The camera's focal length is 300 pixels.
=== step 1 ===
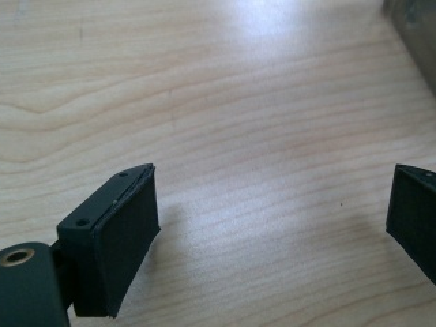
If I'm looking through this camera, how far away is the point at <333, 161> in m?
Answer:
0.114
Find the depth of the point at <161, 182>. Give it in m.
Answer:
0.116
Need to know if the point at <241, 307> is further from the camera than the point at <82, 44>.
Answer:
No.
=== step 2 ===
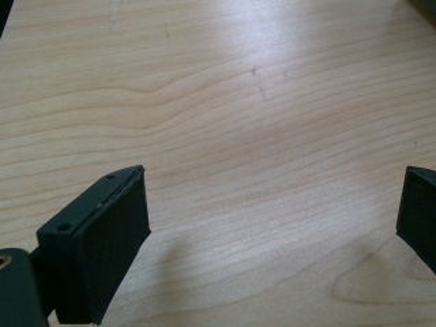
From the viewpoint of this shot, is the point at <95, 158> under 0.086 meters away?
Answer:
No.
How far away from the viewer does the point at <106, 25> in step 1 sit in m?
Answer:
0.161
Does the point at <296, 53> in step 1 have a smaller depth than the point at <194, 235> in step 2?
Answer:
No.
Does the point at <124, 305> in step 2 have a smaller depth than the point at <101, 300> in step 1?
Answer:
No.
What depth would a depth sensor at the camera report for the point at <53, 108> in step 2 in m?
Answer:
0.161
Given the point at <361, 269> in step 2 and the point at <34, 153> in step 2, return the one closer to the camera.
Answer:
point at <361, 269> in step 2
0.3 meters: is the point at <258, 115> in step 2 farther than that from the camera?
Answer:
No.
